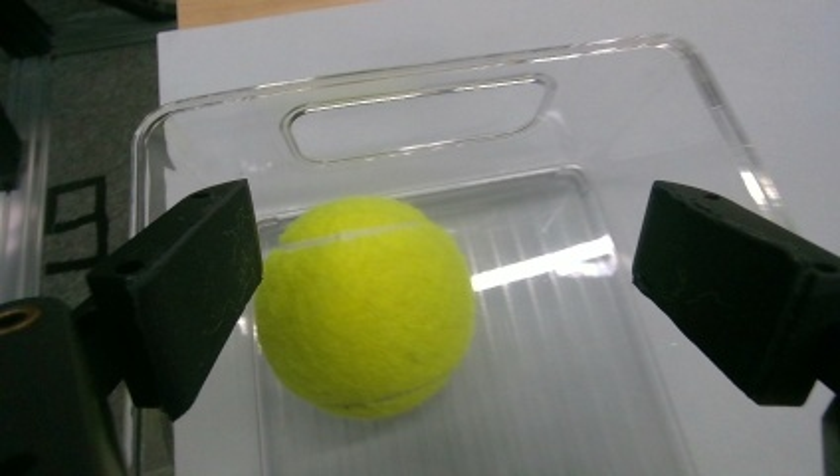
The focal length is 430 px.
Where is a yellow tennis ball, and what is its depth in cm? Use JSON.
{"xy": [361, 302], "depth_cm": 10.6}
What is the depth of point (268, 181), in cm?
18.5
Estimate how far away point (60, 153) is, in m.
0.943
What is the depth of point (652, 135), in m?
0.201
